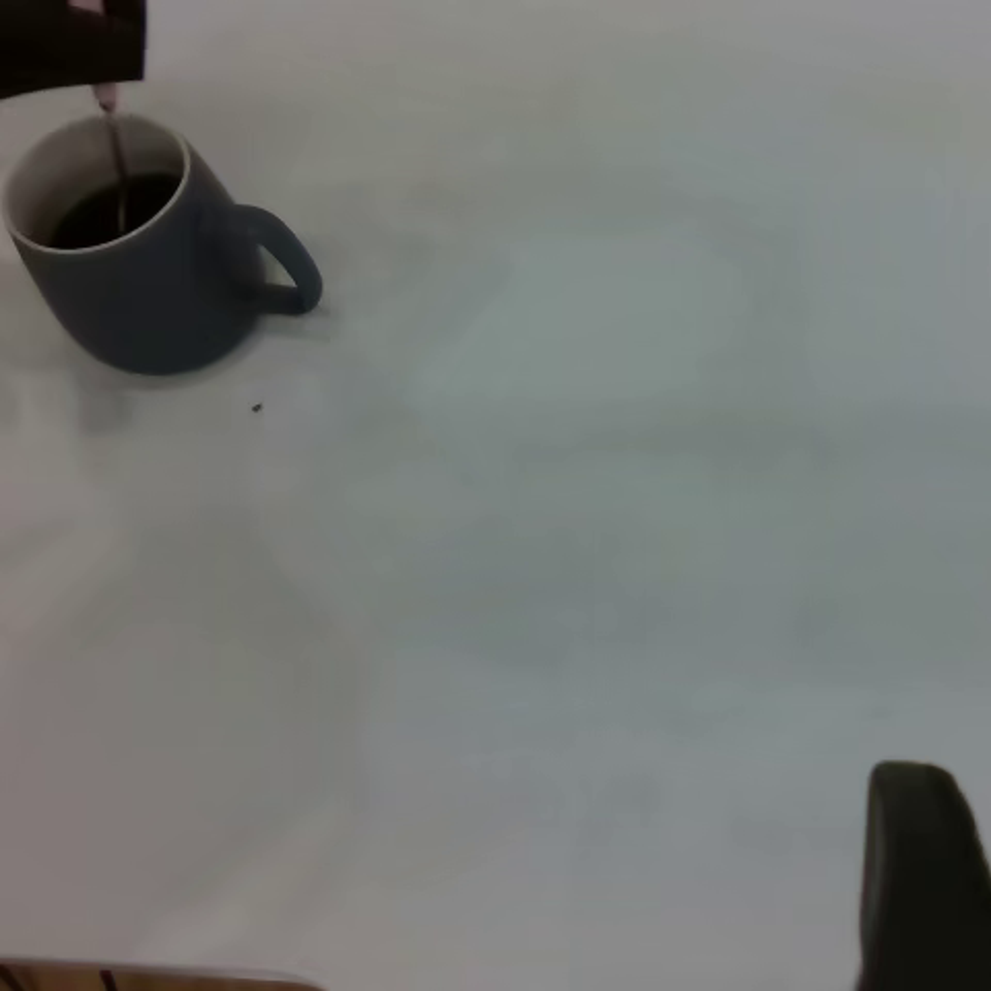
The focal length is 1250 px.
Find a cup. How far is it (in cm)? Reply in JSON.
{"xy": [145, 290], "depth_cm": 53.6}
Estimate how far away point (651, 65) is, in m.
0.687
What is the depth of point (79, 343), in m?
0.580
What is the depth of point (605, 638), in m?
0.518
